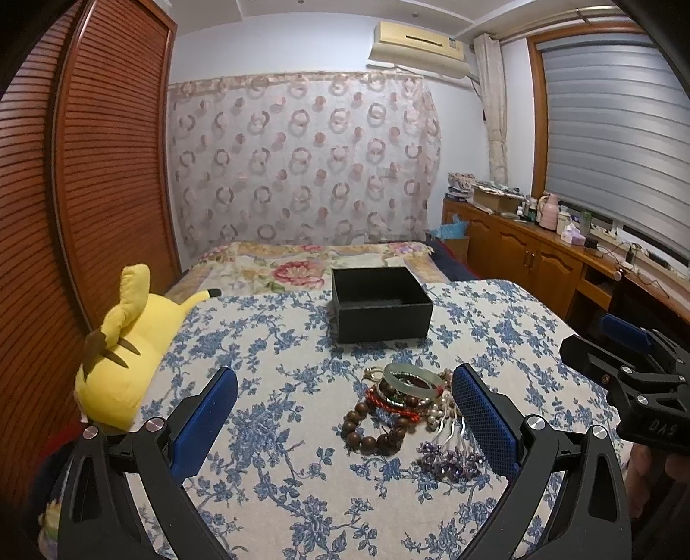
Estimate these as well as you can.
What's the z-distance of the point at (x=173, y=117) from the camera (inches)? I'd say 58.9 inches.
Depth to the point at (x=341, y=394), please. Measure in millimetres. 278 millimetres, roughly.
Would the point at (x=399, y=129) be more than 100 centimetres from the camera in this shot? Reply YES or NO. YES.
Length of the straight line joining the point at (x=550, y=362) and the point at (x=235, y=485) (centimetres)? Approximately 42.4 centimetres.
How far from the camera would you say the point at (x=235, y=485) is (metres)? Maybe 0.172 metres.
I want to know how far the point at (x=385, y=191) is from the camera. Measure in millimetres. It's roughly 2138 millimetres from the lens.
